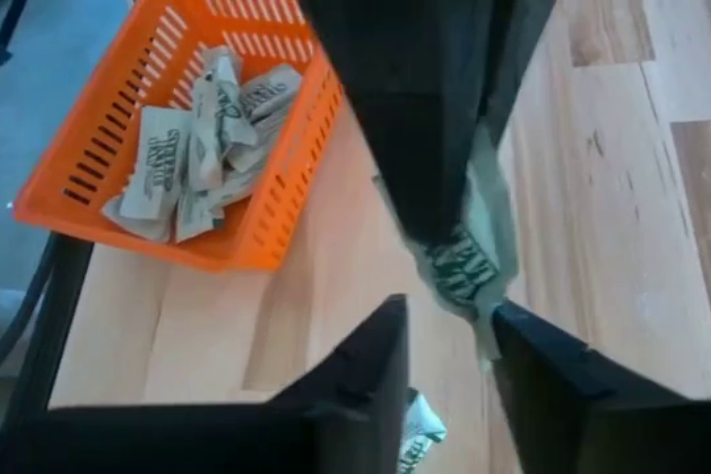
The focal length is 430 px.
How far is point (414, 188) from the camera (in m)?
0.084
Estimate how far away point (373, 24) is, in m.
0.064
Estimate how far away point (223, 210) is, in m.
0.225
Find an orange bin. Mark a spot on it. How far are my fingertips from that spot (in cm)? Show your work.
Where the fingertips would meet: pixel (452, 311), depth ≈ 10.9 cm
Orange bin: pixel (149, 67), depth ≈ 22.6 cm
Ahead = object depth − fingertip depth = 22.6 − 10.9 = 11.7 cm
Right of the fingertips ≈ -15.1 cm
Down from the fingertips ≈ -11.0 cm
Distance = √(ahead² + right² + down²) = √(11.7² + (-15.1)² + (-11.0)²) = 22.0 cm
